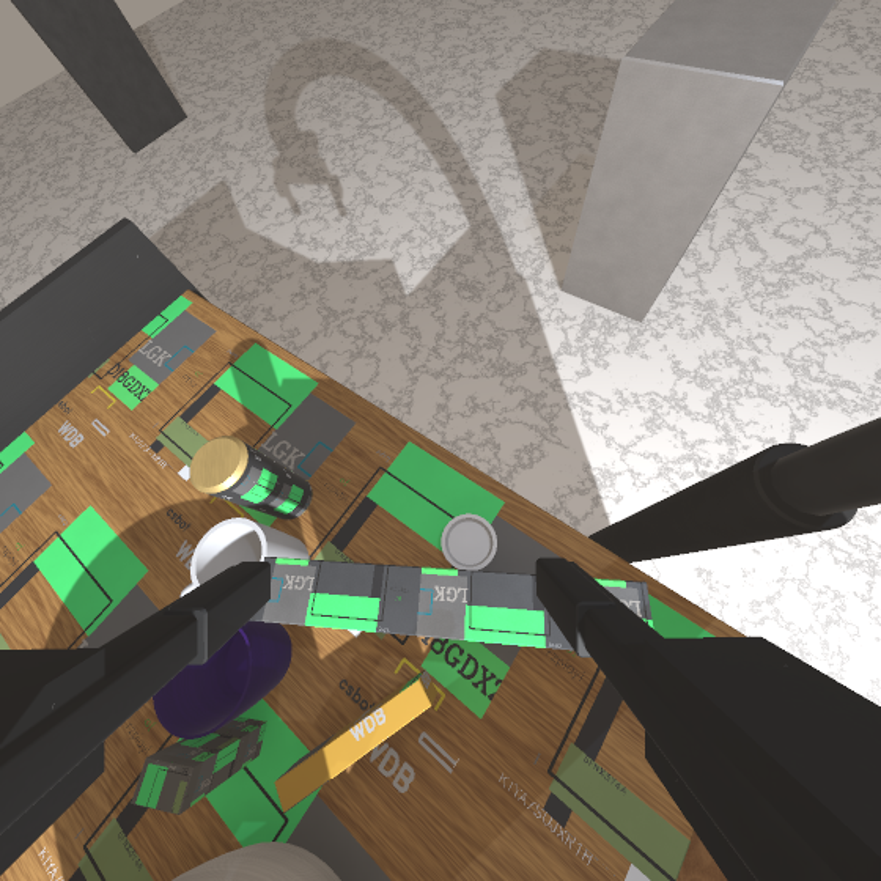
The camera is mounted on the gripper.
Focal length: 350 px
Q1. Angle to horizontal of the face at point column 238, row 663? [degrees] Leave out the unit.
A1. 0

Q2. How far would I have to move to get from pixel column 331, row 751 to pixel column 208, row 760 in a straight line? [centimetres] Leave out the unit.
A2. 9.0

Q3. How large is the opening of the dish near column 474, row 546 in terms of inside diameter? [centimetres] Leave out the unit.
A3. 5.1

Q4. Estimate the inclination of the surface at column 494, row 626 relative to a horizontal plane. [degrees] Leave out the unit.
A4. 0

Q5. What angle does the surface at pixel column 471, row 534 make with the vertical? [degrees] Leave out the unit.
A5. 90

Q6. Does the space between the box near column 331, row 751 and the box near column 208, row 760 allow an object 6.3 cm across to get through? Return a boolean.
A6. False

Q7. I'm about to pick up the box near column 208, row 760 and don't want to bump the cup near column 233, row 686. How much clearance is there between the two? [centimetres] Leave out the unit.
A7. 1.0

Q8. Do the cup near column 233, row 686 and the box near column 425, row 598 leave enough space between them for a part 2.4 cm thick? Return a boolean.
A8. True

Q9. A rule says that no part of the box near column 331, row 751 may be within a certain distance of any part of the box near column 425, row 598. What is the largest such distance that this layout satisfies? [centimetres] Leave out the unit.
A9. 4.6

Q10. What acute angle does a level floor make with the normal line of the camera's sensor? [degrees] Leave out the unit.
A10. 66

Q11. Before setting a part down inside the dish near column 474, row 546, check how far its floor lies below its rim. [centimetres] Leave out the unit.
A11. 0.8

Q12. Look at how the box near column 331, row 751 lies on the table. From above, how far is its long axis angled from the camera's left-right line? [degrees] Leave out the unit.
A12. 32

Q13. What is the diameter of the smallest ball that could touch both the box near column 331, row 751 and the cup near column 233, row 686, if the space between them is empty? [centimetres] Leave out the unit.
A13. 5.8

